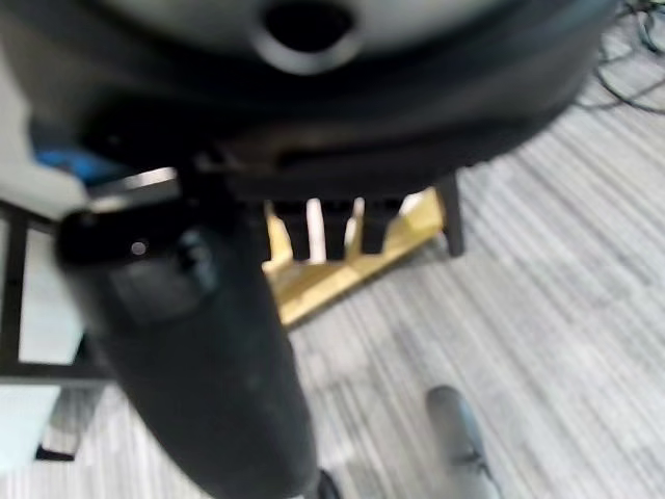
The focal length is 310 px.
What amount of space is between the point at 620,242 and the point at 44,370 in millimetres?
825

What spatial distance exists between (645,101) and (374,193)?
2.377 feet

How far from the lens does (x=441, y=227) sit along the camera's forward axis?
1.657 feet

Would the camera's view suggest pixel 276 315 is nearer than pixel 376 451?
Yes

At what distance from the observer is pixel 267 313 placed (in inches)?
2.47

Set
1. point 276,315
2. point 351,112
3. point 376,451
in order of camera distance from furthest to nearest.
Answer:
point 376,451 > point 276,315 > point 351,112

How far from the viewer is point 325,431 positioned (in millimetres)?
579

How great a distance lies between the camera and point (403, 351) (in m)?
0.559

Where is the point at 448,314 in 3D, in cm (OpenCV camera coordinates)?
(20.8, 9.7, 54.5)

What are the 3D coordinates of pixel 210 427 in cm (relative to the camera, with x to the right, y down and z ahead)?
(-2.4, 3.4, 6.2)

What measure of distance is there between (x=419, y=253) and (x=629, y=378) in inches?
13.91

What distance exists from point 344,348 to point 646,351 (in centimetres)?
46.1

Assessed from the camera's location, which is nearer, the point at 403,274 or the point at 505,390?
the point at 505,390

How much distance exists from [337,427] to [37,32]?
63.4cm

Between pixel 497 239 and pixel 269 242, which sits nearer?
pixel 269 242

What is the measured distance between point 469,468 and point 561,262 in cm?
34.7

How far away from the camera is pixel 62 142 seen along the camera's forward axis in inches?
1.93

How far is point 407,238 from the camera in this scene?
0.520m

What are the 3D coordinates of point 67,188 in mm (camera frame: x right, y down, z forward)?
(-406, -109, 473)

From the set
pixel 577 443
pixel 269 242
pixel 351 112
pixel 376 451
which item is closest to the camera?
pixel 351 112

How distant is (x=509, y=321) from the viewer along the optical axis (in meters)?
0.505

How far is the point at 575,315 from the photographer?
1.556ft

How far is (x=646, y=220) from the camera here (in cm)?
46.4
